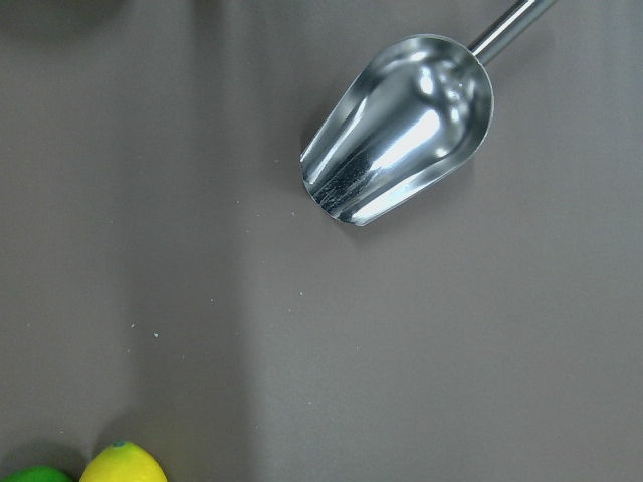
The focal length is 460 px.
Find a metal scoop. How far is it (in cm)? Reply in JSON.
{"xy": [414, 115], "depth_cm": 33.9}
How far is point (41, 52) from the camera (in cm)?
35.5
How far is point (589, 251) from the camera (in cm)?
36.9
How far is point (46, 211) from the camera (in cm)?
35.9
